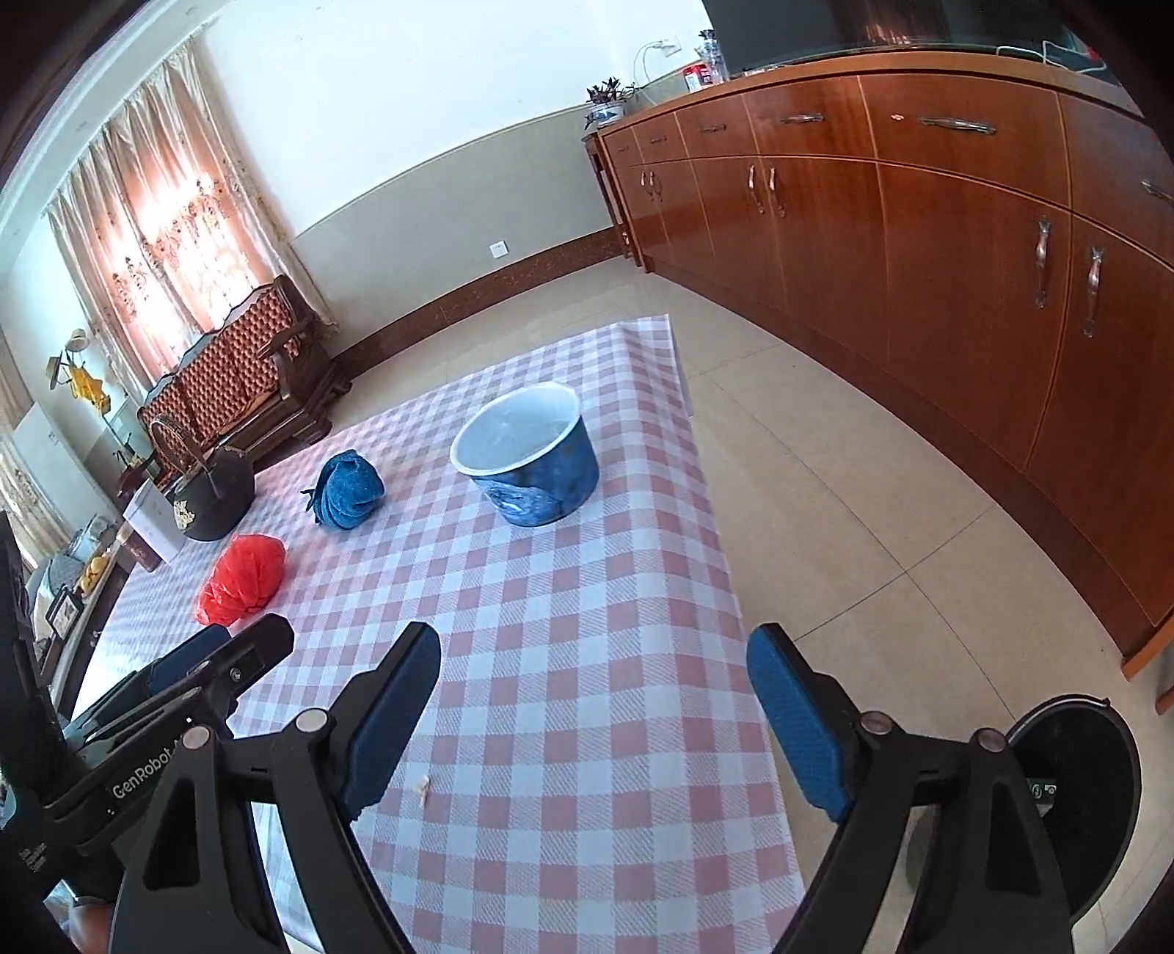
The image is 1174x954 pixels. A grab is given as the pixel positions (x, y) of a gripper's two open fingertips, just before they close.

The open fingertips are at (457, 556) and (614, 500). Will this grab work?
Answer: No

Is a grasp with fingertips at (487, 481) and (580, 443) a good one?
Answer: No

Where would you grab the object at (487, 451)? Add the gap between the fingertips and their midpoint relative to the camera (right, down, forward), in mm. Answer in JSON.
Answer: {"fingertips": [[469, 499], [597, 427]], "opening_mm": 90, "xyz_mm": [-35, -26, 272]}

